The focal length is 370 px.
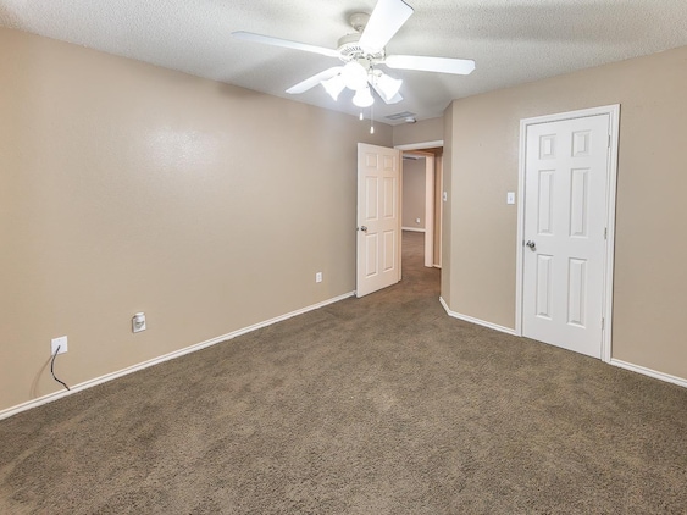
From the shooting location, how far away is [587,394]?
2.41m

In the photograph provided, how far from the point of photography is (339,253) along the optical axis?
4.64m

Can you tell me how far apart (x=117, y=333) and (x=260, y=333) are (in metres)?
1.20

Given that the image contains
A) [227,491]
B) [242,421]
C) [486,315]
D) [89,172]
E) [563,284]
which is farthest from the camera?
[486,315]

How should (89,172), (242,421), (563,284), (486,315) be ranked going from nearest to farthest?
1. (242,421)
2. (89,172)
3. (563,284)
4. (486,315)

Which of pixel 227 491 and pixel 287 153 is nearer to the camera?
pixel 227 491

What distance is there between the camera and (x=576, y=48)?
8.03 ft

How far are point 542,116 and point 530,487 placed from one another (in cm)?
280

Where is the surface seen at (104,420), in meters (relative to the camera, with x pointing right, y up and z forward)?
(-1.43, -0.98, 2.31)

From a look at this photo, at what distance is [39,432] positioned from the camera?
220 centimetres

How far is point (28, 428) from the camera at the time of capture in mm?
2244

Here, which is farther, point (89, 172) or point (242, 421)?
point (89, 172)

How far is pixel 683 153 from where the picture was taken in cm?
240

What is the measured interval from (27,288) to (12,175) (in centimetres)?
70

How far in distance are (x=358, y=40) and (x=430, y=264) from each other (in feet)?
16.8

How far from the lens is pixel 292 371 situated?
2.86 m

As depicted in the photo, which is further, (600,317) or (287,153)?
(287,153)

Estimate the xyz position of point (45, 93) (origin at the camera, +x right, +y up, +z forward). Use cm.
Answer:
(-187, 103, 244)

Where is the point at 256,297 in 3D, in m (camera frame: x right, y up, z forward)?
(-0.86, -0.40, 3.79)

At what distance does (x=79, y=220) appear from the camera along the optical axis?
2622 mm

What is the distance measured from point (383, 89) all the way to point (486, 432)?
210 cm

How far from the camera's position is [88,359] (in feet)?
8.93

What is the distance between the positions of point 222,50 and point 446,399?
2798 mm
